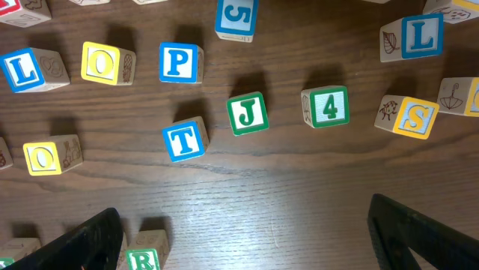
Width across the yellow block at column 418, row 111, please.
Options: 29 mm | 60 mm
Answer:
29 mm
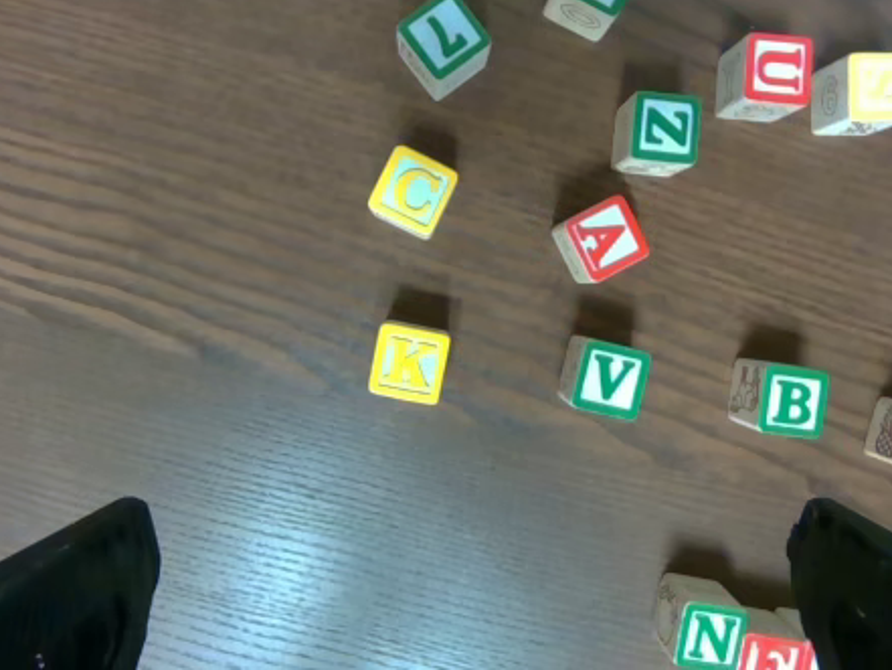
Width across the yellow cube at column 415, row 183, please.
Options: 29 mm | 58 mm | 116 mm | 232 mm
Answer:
29 mm
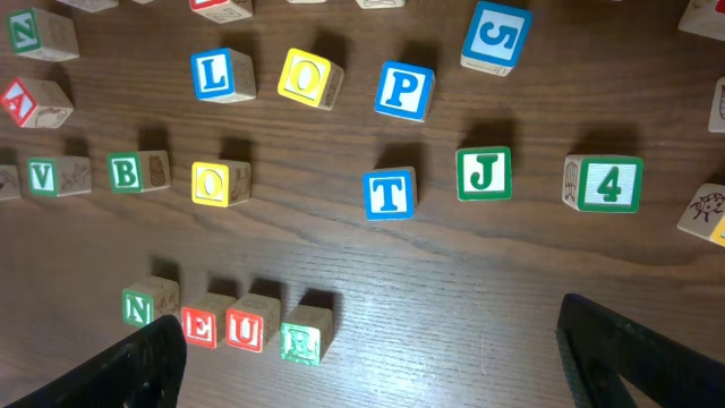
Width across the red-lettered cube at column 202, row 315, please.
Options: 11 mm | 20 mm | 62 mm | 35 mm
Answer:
35 mm
